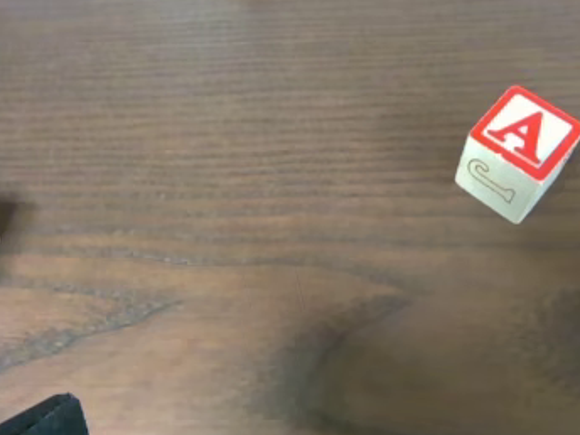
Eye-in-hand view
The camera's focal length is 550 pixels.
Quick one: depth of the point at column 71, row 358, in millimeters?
189 mm

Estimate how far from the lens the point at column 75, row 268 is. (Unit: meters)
0.205 m

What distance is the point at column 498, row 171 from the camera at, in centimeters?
18.0 cm

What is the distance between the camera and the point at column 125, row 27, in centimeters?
26.0 cm

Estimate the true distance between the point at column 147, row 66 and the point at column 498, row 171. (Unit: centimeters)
15.6 cm

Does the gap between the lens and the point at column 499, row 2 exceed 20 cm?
yes

